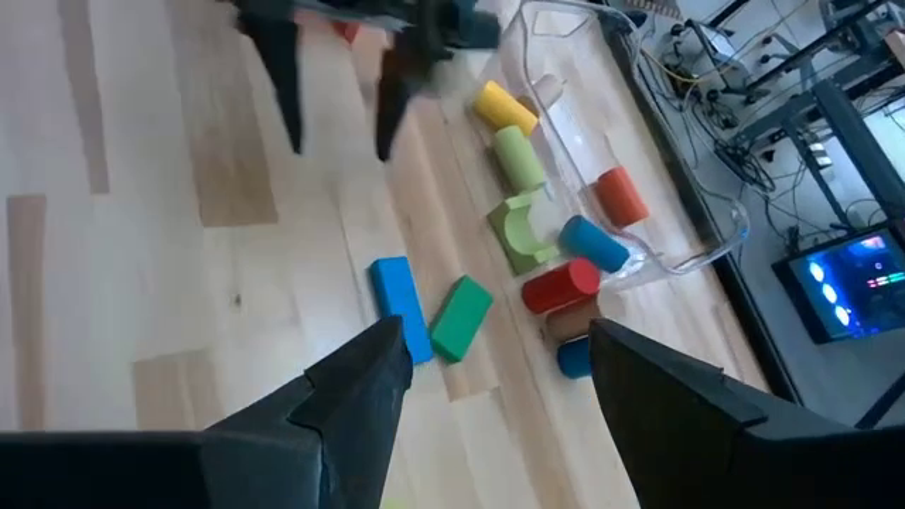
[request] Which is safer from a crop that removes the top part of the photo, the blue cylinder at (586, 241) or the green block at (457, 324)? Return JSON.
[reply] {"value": "the green block"}
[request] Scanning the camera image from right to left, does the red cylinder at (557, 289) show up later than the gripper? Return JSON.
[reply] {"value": "no"}
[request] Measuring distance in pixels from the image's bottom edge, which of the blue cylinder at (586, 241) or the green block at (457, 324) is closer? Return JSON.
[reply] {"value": "the green block"}
